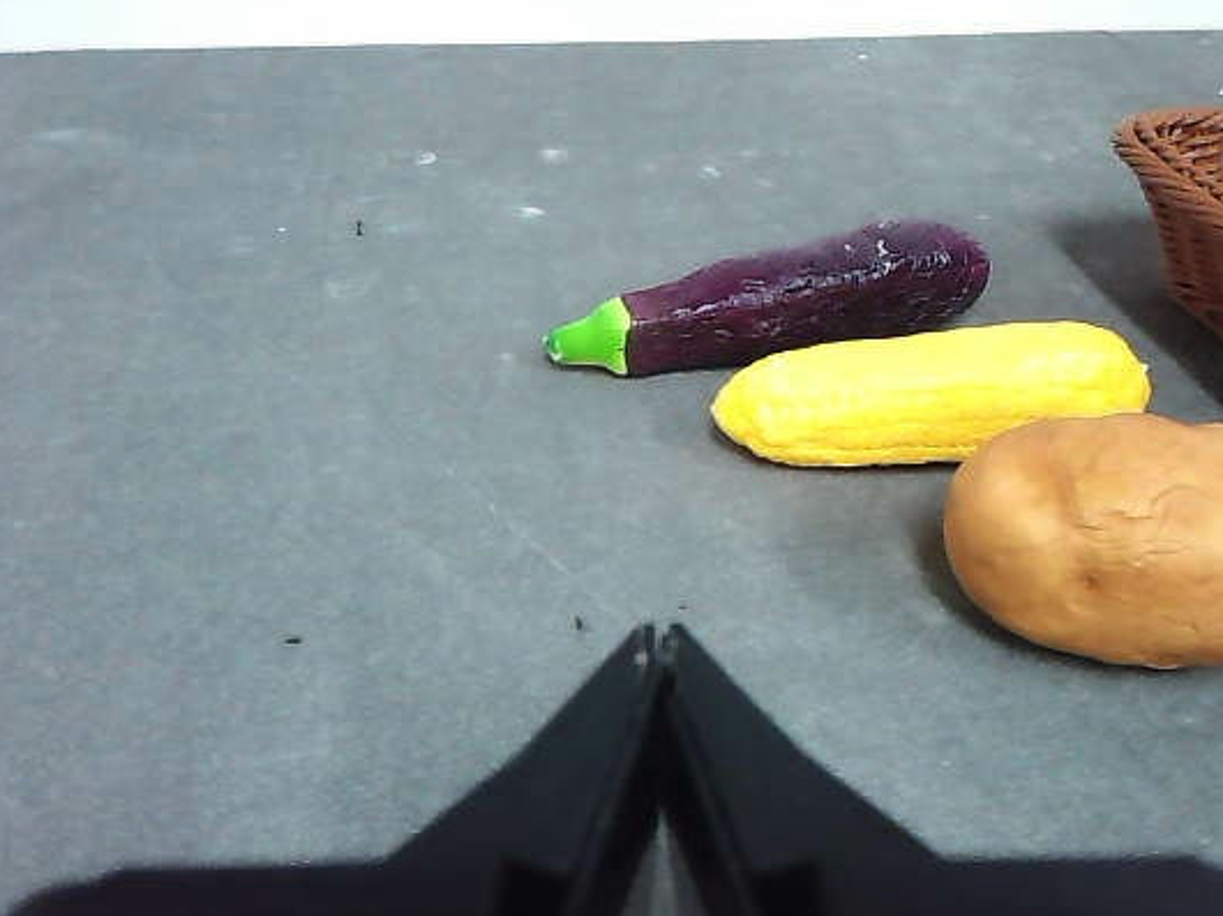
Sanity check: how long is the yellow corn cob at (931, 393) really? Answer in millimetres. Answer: close to 135 mm
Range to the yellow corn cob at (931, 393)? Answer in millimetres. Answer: The camera is 318 mm from the yellow corn cob at (931, 393).
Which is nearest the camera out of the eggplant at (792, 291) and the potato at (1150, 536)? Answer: The potato sits closer.
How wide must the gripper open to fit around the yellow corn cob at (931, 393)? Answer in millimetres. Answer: About 42 mm.
